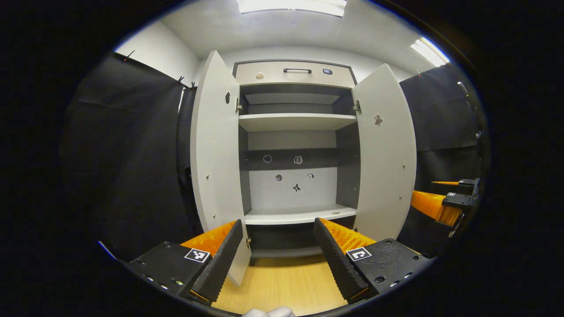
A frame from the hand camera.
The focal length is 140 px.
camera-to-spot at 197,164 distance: 21.3 centimeters
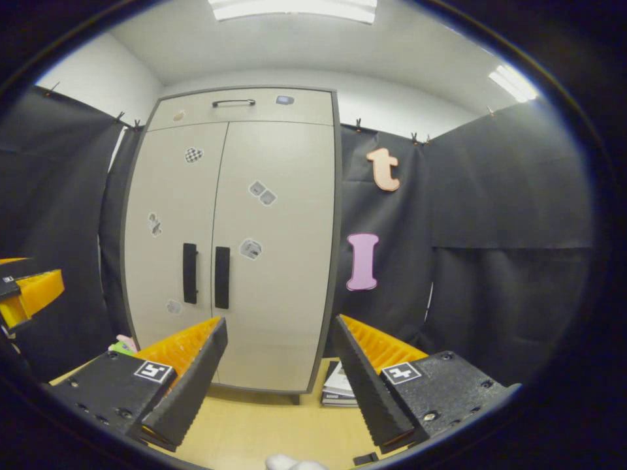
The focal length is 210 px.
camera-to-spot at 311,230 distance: 43.0 centimeters
